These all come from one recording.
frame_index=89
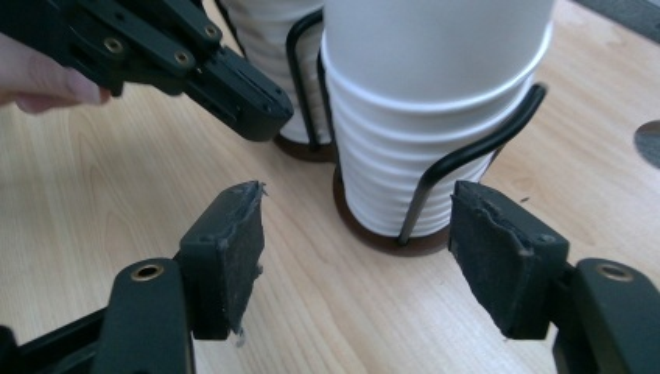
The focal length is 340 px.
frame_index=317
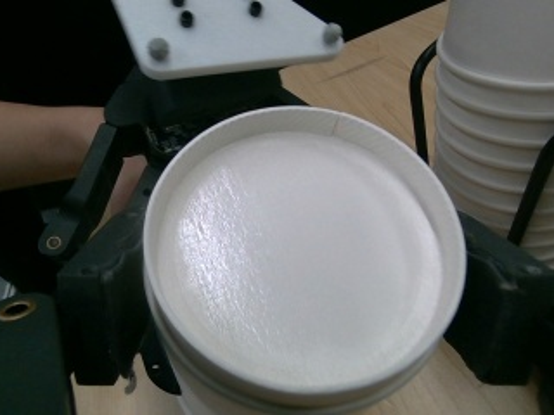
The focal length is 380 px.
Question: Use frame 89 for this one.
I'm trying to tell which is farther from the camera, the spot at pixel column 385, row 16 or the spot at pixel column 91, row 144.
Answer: spot at pixel column 91, row 144

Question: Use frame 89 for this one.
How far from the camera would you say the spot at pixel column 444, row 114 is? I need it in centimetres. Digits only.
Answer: 12.2

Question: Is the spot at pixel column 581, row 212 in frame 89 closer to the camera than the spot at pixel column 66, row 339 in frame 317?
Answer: no

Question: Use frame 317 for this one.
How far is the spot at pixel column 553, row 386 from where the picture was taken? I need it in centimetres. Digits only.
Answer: 6.7

